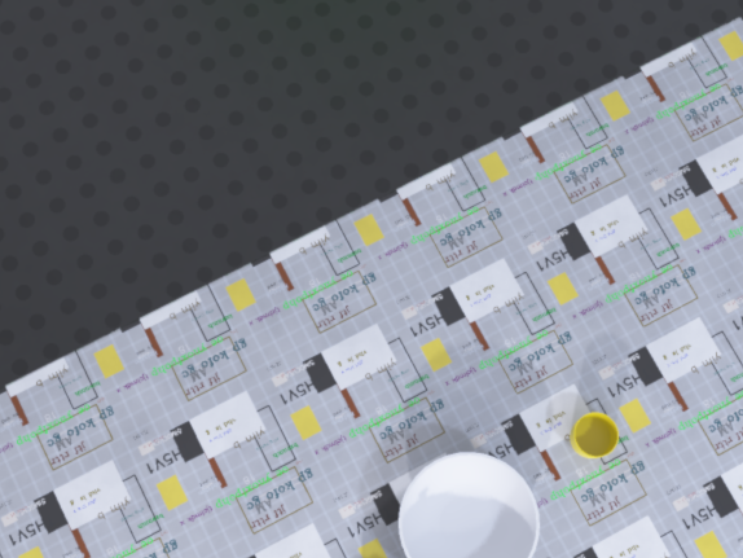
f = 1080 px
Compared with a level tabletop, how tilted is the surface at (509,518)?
38°

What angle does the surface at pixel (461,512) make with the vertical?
90°

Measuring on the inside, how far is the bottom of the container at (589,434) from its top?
3.1 cm

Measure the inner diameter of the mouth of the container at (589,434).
4.3 cm

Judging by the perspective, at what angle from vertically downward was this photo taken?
13°

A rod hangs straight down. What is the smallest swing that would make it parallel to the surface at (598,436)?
90°

